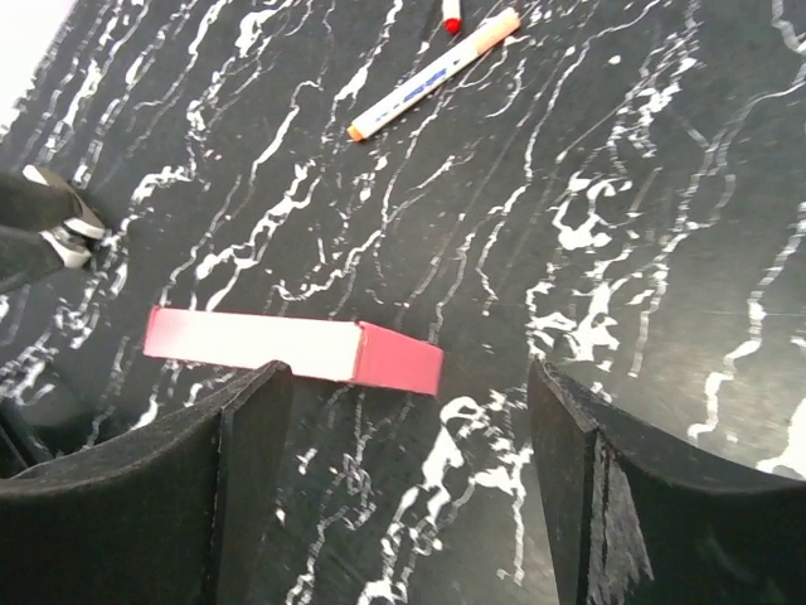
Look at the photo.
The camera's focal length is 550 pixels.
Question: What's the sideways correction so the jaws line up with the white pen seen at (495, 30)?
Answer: 47 millimetres right

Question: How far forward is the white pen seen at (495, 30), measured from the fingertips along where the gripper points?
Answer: 249 millimetres

